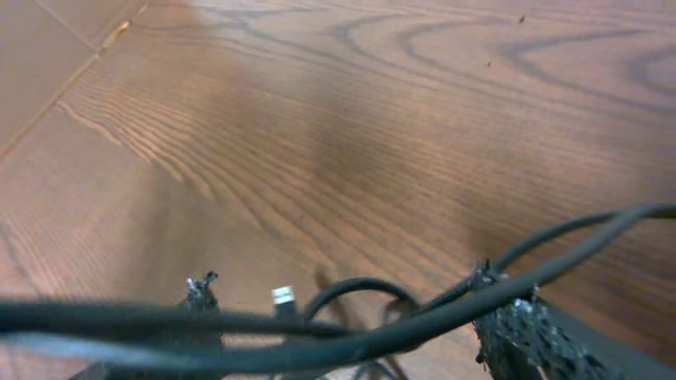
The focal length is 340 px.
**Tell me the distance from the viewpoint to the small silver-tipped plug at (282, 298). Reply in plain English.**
Relative to the camera, the small silver-tipped plug at (282, 298) sits at a depth of 10.8 inches.

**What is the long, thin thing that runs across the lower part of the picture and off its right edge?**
A cable

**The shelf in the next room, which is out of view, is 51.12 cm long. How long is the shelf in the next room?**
The shelf in the next room is 51.12 cm long.

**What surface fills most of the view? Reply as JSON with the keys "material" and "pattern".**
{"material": "wood or wood-look", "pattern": "wavy grain lines"}

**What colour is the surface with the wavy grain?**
Brown

